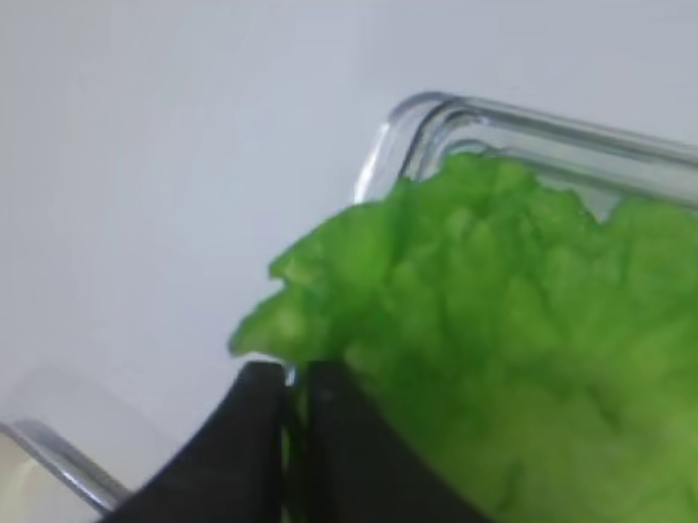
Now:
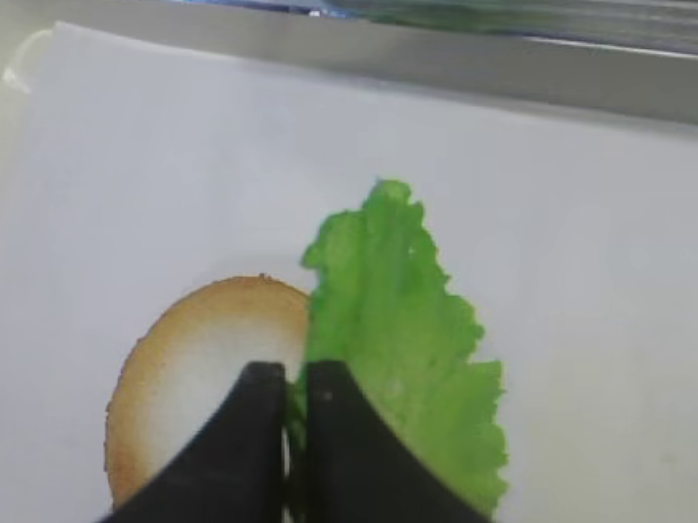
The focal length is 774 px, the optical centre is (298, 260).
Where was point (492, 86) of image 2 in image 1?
out of view
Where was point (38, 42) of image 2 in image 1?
[41, 467]
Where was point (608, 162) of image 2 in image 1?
out of view
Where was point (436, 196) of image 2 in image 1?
out of view
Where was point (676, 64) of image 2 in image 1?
out of view
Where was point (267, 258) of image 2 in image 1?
out of view
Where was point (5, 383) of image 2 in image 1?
out of view
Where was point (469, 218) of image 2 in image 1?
out of view
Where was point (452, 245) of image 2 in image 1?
out of view
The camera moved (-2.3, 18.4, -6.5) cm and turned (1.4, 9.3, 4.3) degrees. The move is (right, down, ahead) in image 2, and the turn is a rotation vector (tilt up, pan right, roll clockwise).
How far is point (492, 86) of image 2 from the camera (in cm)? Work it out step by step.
In image 1: out of view, so can't triangulate
Depth by eye ≈ 23.6 cm
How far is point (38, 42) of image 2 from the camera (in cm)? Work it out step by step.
In image 1: (41, 467)
Lens distortion: small
Corrected for the turn = (41, 467) rotated by (-1.4, -9.3, -4.3) degrees = (-91, 528)
Shift in y = 528 - 42 = 486 px
Pixels from centre = 528 - 260 = 268 px
Depth = (focal length * move down - pixels from centre * move ahead) / shift = (774 * 18.4 - 268 * (-6.5)) / 486 = (14241.6 - (-1742)) / 486 = 15983.6 / 486 = 32.9 cm
